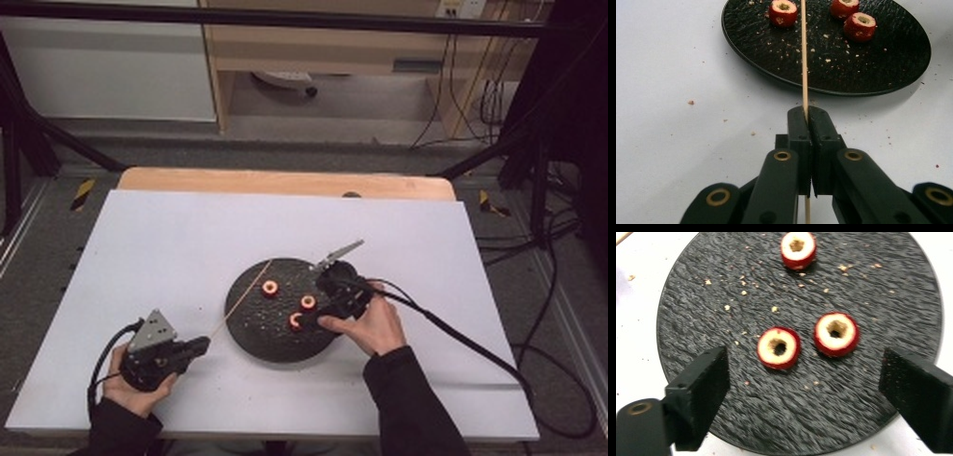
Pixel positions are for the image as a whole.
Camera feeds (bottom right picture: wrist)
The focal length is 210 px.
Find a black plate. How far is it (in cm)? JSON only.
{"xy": [891, 297], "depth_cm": 15.1}
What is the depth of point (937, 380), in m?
0.067
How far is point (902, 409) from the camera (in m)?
0.084
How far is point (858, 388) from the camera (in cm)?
13.8
